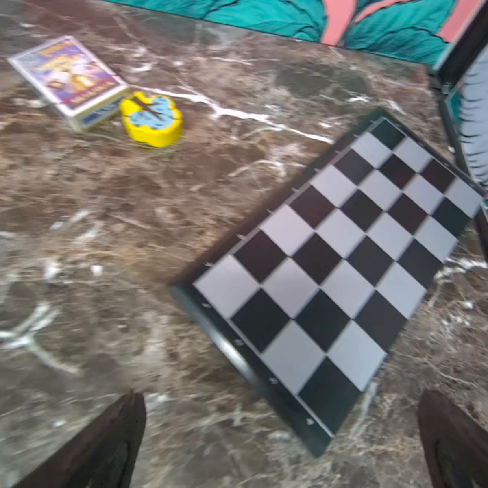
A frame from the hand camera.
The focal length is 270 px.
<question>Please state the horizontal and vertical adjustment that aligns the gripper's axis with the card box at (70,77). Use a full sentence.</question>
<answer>It's 193 mm left and 109 mm up in the gripper's frame.</answer>
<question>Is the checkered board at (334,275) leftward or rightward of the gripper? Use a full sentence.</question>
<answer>To grasp the checkered board at (334,275), the jaws have to slide right.</answer>
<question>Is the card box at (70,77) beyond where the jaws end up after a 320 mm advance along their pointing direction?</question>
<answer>no</answer>
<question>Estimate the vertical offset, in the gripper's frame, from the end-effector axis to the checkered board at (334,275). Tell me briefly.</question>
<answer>You'd move 23 mm down.</answer>
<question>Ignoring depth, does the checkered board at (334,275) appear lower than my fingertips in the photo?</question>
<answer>No.</answer>
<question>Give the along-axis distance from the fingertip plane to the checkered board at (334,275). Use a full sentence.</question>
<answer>Moving straight along its axis, the tool tip reaches the level of the checkered board at (334,275) after 121 mm.</answer>
